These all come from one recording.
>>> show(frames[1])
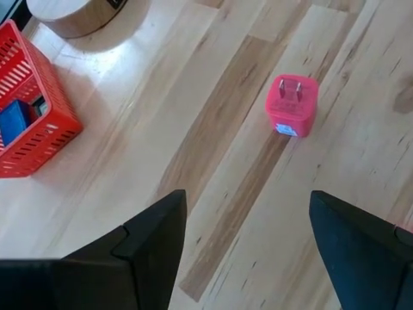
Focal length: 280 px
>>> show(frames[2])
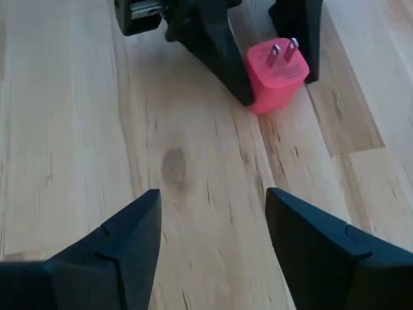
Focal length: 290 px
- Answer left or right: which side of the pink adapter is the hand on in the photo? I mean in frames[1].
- left
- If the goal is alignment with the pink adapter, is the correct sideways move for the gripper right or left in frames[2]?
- right
